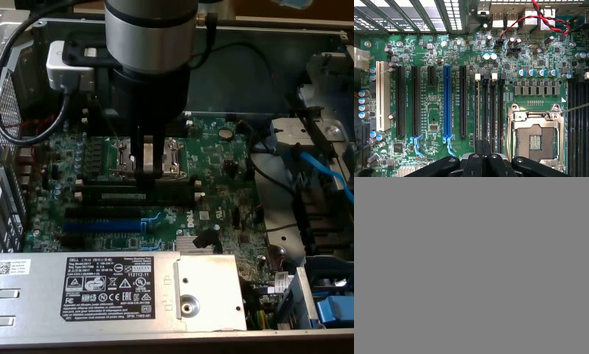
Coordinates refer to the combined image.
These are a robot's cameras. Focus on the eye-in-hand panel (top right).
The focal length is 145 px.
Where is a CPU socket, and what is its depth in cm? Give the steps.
Position in the image: (536, 138)
Opposite edges: (507, 137), (564, 137)
Span in pixels = 564 - 507 = 57 px
Physical span ~ 7.8 cm
Distance = focal length * physical span / span in pixels = 145 * 7.8 / 57 = 19.8 cm
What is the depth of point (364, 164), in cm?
18.2
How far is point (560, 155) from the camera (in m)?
0.19
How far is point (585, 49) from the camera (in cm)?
19.3
